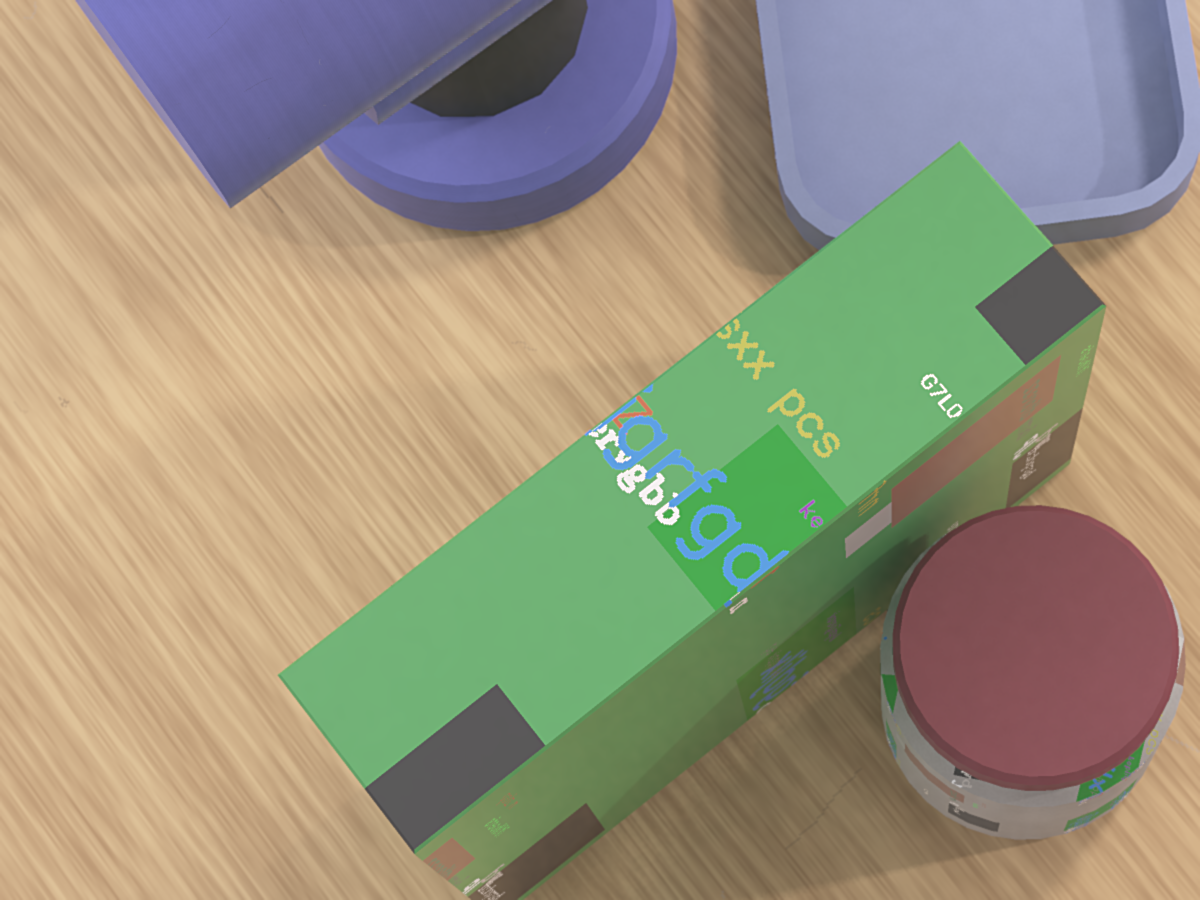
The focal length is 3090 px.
(1) Measure the width of the jar from the image. Answer in millimeters. No need to be exact.
Solution: 80
(2) the depth at the jar? Answer in millimeters. No need to be exact.
Solution: 802
